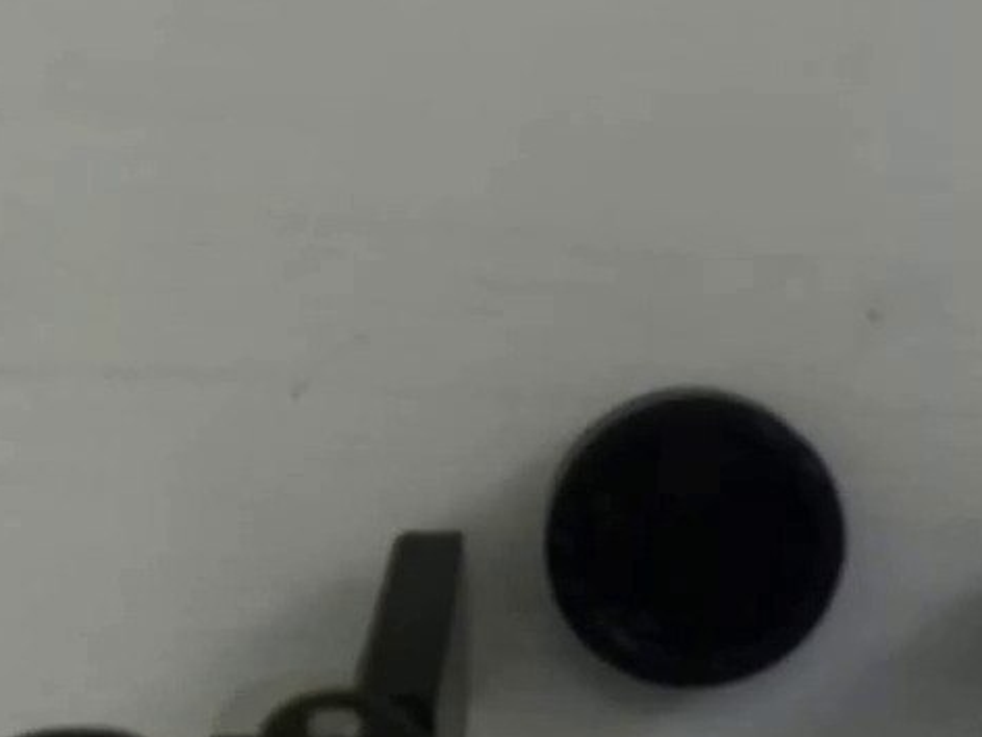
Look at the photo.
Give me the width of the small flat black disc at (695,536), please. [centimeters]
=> Around 3.2 cm across.
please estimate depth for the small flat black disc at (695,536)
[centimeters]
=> I'd say 16.2 cm.
